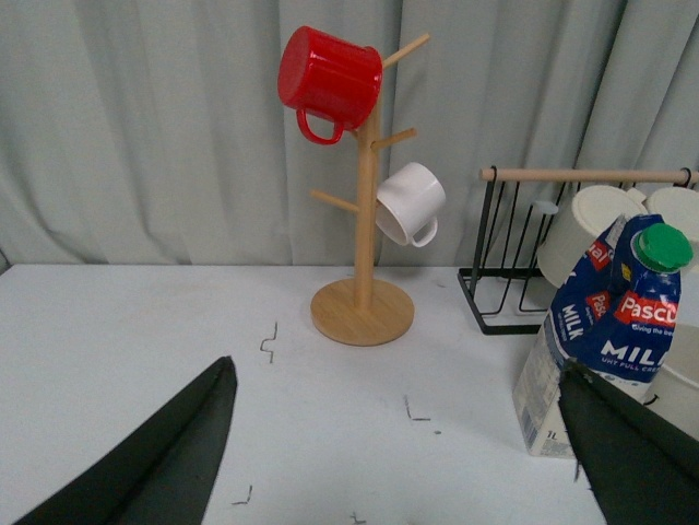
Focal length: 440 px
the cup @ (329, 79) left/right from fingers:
left: 25 mm
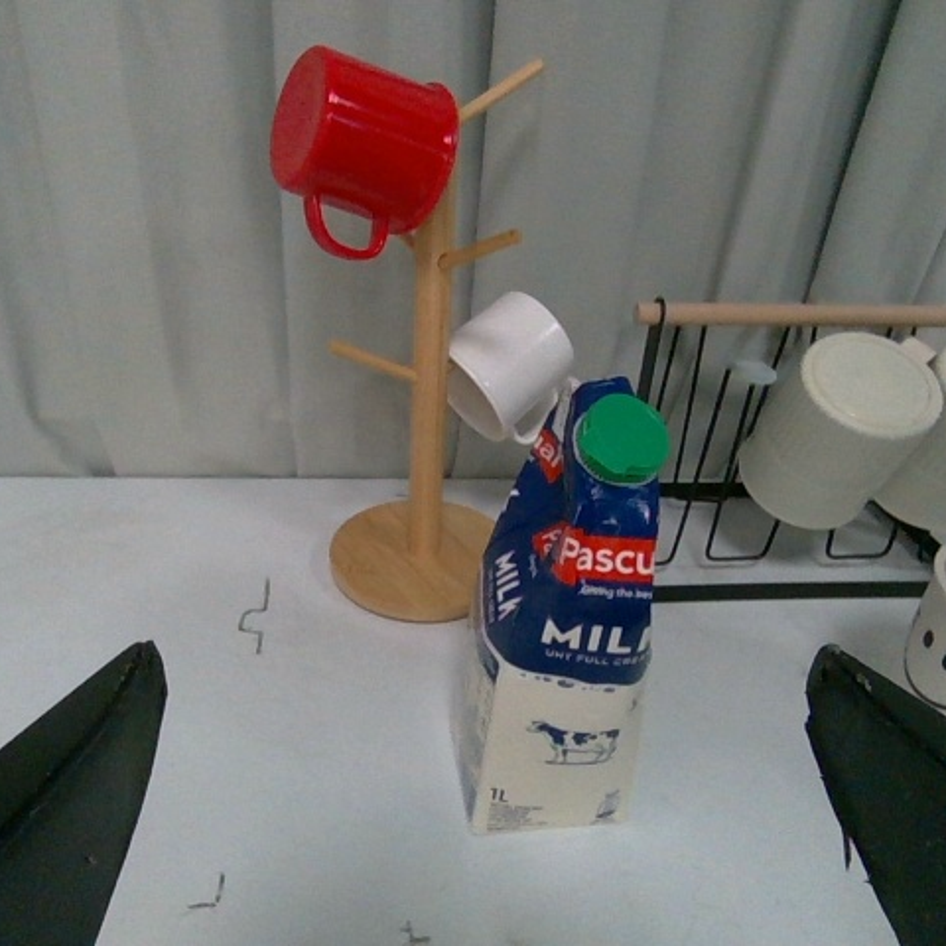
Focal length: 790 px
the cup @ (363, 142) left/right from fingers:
left: 25 mm
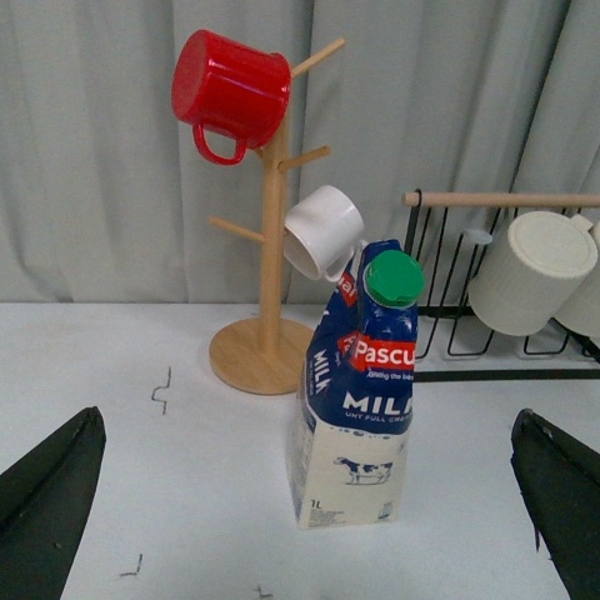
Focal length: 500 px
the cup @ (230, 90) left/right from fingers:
left: 25 mm
